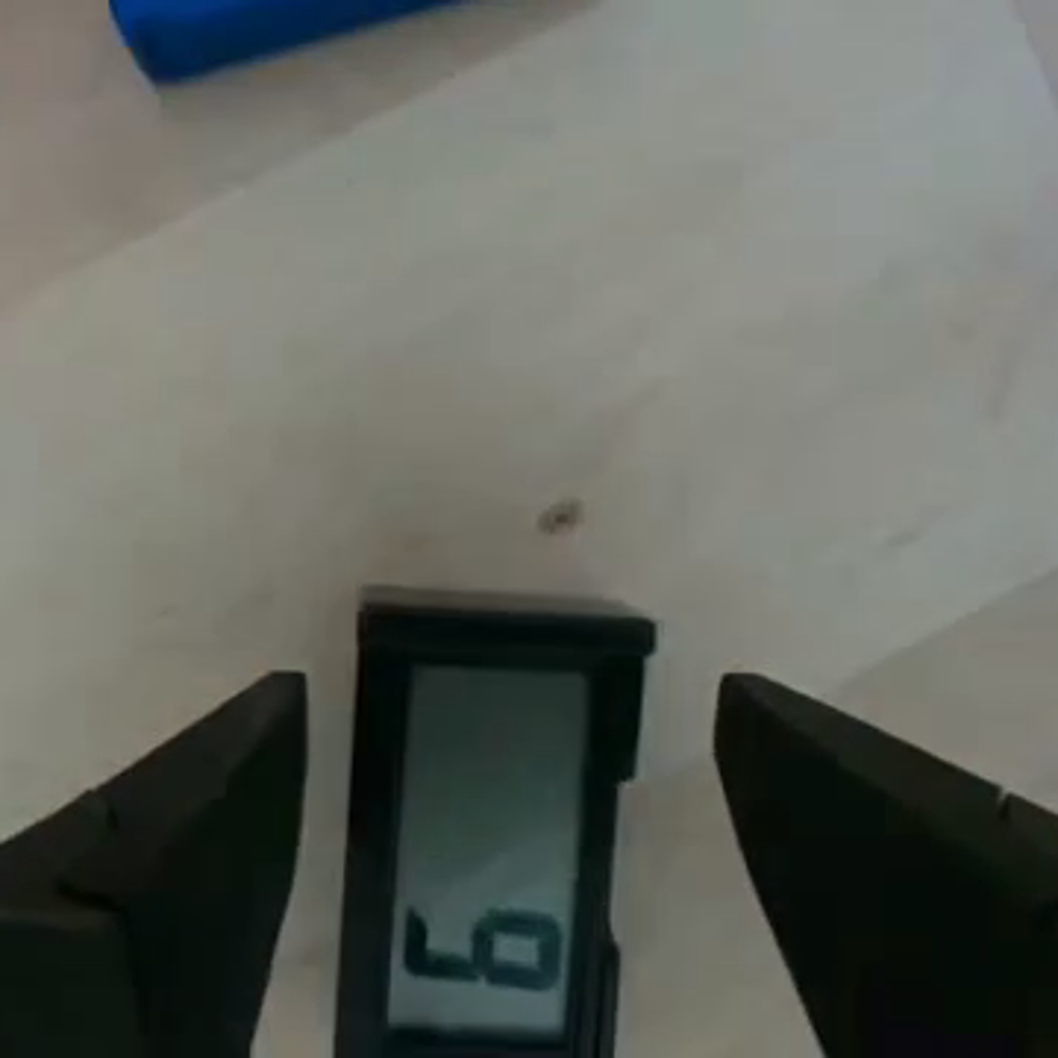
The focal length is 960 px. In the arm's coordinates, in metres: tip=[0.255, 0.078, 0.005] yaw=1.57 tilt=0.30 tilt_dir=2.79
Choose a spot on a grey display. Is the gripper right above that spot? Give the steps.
Grey display: pixel (489, 839)
Going straight down, the gripper lands at: (509, 706)
Offset right in the picture ≈ -0.003 m
Offset up in the picture ≈ -0.014 m
Picture right, in the arm's axes = (cos(yaw), sin(yaw)) = (cos(1.57), sin(1.57)) = (0.001, 1.000)
Picture up, in the arm's axes = (-sin(yaw), cos(yaw)) = (-1.000, 0.001)
Move = offset right * picture right + offset up * picture up = -0.003 * (0.001, 1.000) + (-0.014) * (-1.000, 0.001) = (0.014, -0.003) m
Target = tip + move = (0.255, 0.078) + (0.014, -0.003) = (0.269, 0.075) m
Length of the move = sqrt(0.014^2 + (-0.003)^2) = 0.014 m
Lined up (within 0.02 m)? 0.014 < 0.02, so yes
